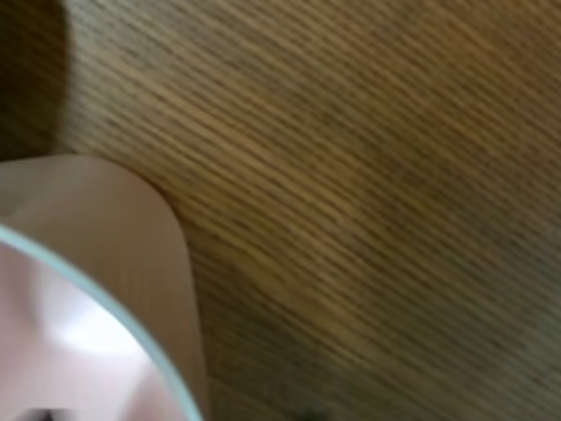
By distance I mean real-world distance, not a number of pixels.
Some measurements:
As the crow flies, the point at column 228, row 244 to the point at column 381, row 330 is 5 cm.
As the crow flies, the point at column 310, row 32 to the point at column 539, row 416 is 12 cm.
As the crow flies, the point at column 431, row 284 to the point at column 267, row 408 is 6 cm.
Relative to the camera, the point at column 83, row 83 sits at a depth of 14 cm.
Along the camera's viewing axis, the point at column 267, row 408 is 16 cm out.
